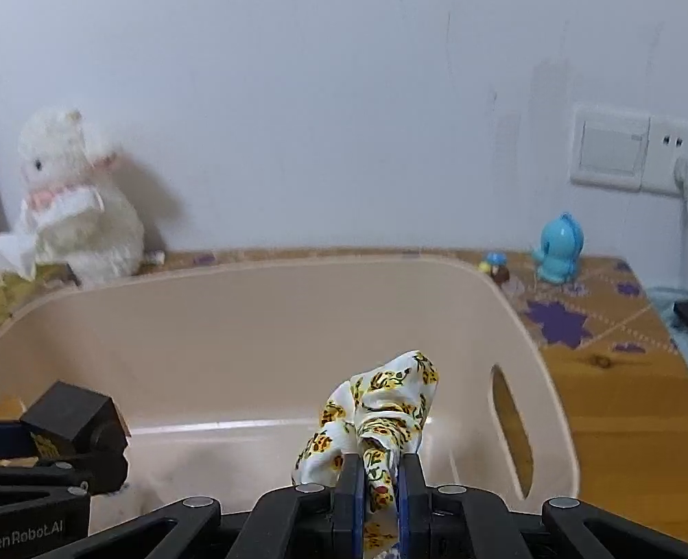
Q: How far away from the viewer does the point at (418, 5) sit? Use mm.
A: 470mm
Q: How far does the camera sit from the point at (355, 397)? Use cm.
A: 15.6cm
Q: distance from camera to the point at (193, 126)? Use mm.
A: 569mm
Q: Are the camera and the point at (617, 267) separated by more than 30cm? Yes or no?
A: Yes
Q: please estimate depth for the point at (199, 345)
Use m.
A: 0.321m
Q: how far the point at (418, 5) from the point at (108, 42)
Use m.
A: 0.362m
